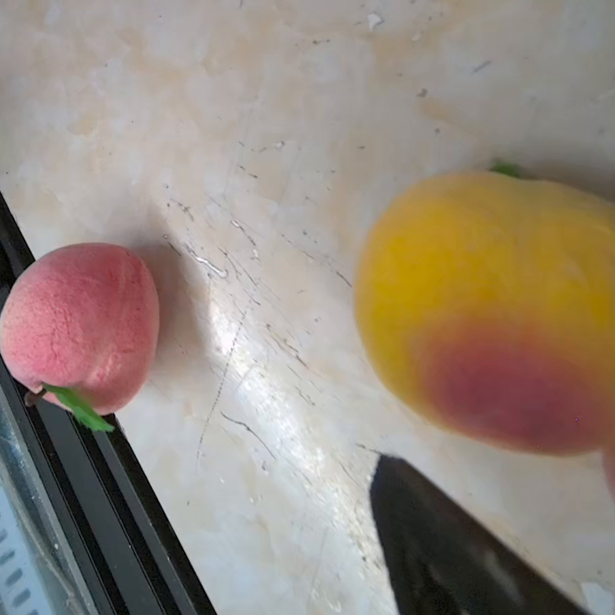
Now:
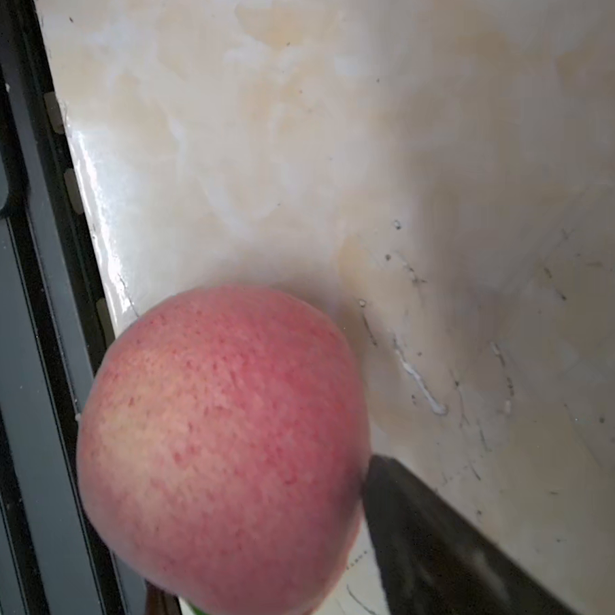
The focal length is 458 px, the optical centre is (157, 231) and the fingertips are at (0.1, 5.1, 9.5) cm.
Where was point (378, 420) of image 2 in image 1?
[197, 297]
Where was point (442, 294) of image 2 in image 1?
[200, 209]
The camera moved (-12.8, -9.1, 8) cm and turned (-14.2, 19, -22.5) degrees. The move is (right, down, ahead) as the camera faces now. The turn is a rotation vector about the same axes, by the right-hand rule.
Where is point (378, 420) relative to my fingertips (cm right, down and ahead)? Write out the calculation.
Same point in image 1: (197, 297)
Lens distortion: small
With the camera's turn undone = (197, 297) rotated by (14.2, -19, 22.5) degrees = (39, 165)
Shift in x = 39 − 378 = -339 px
Pixels from centre = 39 − 157 = -118 px
Depth = (focal length × move right − pixels from centre × move ahead) ÷ shift = (458 × (-12.8) − (-118) × 8) ÷ (-339) = (-5862.4 − (-944)) ÷ (-339) = -4918.4 ÷ (-339) = 14.5 cm
Right of the camera ≈ 7.0 cm
Down from the camera ≈ 5.6 cm
Offset = (right, down, depth) − fingertips = (7.0, 5.6, 14.5) − (0.1, 5.1, 9.5) = (6.9, 0.5, 5.0) cm
Is that point where the fingertips would close? no
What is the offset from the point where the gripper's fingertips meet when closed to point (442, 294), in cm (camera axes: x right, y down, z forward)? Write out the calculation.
Same point in image 1: (200, 209)
Lens distortion: small
With the camera's turn undone = (200, 209) rotated by (14.2, -19, 22.5) degrees = (77, 80)
Shift in x = 77 − 442 = -365 px
Pixels from centre = 77 − 157 = -80 px
Depth = (focal length × move right − pixels from centre × move ahead) ÷ shift = (458 × (-12.8) − (-80) × 8) ÷ (-365) = (-5862.4 − (-640)) ÷ (-365) = -5222.4 ÷ (-365) = 14.3 cm
Right of the camera = (x − centre x) × depth ÷ focal length = (442 − 157) × 14.3 ÷ 458 = 8.9 cm
Down from the camera = (y − centre y) × depth ÷ focal length = (294 − 231) × 14.3 ÷ 458 = 2.0 cm
Offset = (right, down, depth) − fingertips = (8.9, 2.0, 14.3) − (0.1, 5.1, 9.5) = (8.8, -3.1, 4.8) cm
Is that point where the fingertips would close? no
